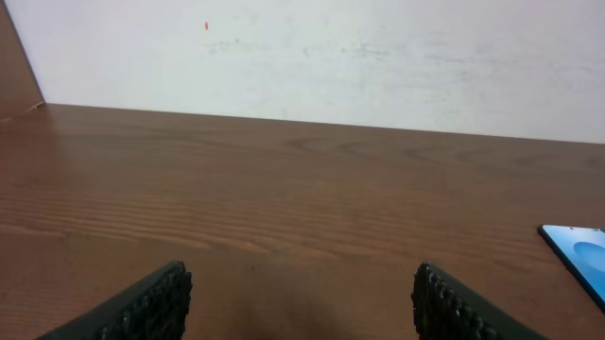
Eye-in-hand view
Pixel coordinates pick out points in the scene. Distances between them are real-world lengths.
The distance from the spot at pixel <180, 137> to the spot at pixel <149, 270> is 28.2 cm.
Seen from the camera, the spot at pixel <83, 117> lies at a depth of 55.6 cm.
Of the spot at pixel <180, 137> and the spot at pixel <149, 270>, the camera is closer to the spot at pixel <149, 270>.
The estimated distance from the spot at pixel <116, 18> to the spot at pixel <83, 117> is 18.7 cm.
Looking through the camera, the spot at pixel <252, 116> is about 60.0 cm away.
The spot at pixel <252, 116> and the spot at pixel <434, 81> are 34.4 cm apart.
